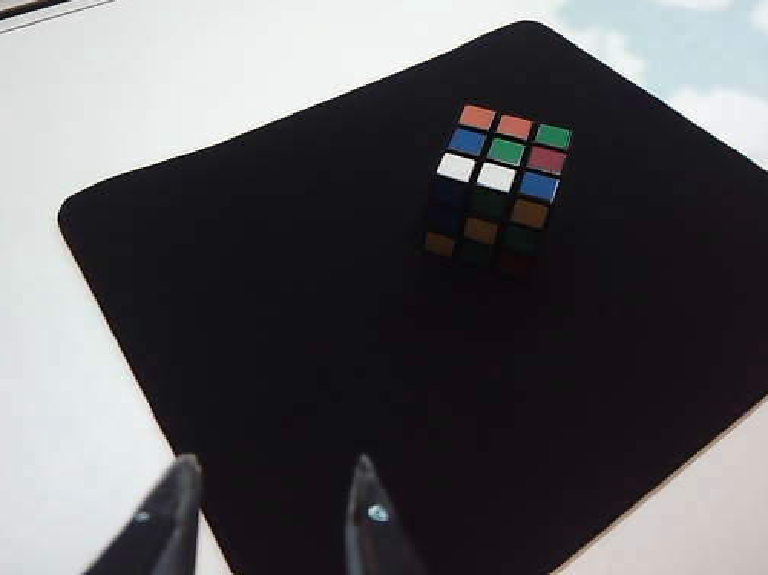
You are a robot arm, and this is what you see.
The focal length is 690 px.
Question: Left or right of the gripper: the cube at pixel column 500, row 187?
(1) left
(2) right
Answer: 2

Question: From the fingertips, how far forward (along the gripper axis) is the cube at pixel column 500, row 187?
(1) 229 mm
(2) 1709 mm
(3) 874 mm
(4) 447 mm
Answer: 1

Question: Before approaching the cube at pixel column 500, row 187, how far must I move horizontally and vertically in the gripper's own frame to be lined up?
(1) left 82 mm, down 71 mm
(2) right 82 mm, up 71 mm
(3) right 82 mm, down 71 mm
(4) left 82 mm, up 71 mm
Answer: 3

